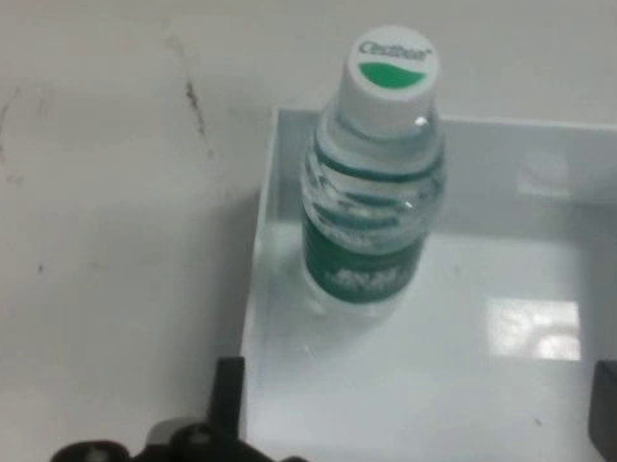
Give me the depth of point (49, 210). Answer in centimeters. 44.2
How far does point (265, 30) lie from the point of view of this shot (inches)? 19.5
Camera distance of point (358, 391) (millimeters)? 398
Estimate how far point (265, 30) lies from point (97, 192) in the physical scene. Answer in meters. 0.149
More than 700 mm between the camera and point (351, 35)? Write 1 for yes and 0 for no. 0
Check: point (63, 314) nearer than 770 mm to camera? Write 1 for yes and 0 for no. 1
